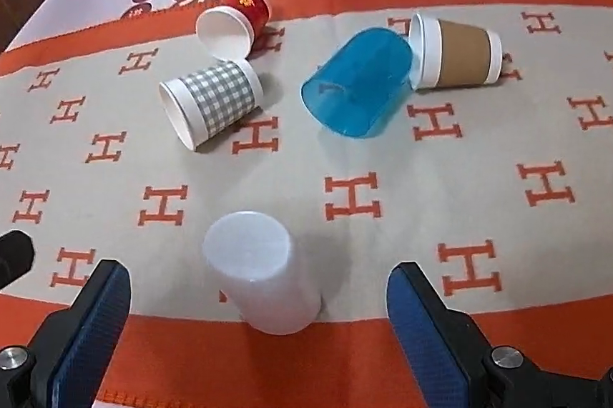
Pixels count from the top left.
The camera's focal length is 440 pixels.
1. Would pulling the grey checked paper cup at x=209, y=100 to the right bring it closer to the centre of the photo?
Yes
2. Counting items across the picture from one side, which side, right or left, should you count from for the white plastic cup at x=248, y=249 to be counted before the brown-sleeved paper cup at x=451, y=55?
Left
3. After rotating the photo 90 degrees counterclockwise, is the blue translucent cup at x=355, y=91 higher or lower than the red paper cup at x=229, y=29?
Higher
4. In the picture, if the grey checked paper cup at x=209, y=100 slid a little to the right, would the sideways gap between the grey checked paper cup at x=209, y=100 and the blue translucent cup at x=355, y=91 widen?
No
5. If the image is covered over from the bottom upward, is the white plastic cup at x=248, y=249 hidden before the blue translucent cup at x=355, y=91?
Yes
